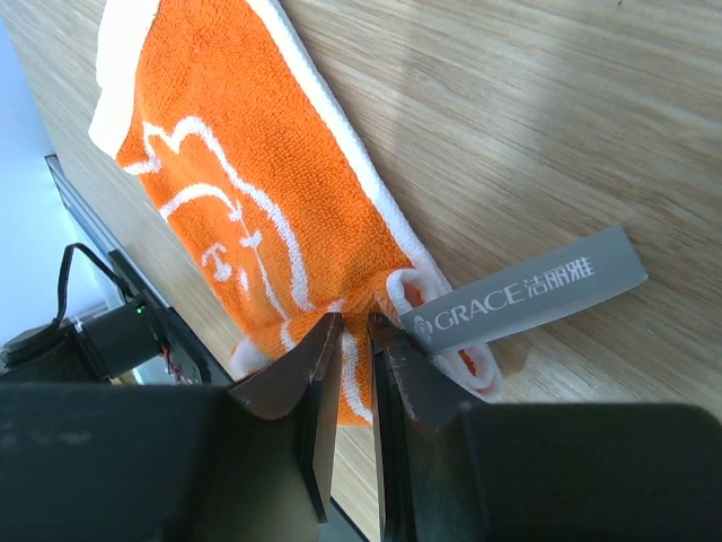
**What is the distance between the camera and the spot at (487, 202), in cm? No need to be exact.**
11

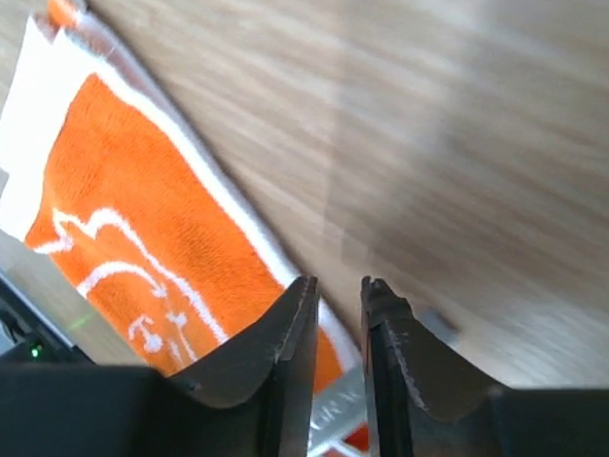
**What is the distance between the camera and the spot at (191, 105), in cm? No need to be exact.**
18

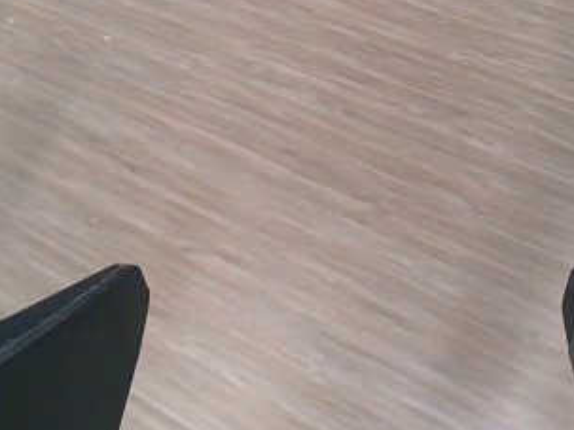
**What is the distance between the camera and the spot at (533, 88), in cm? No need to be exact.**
37

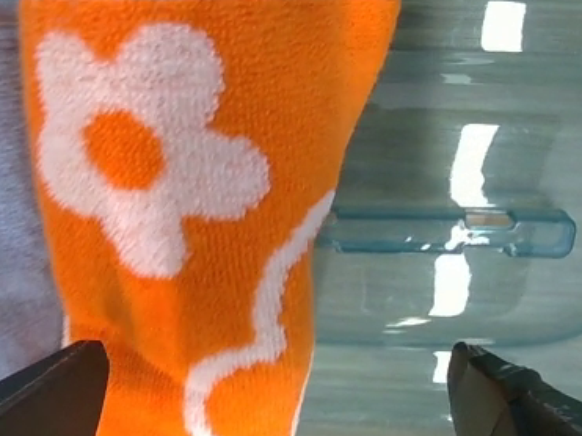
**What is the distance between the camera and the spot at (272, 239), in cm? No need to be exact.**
13

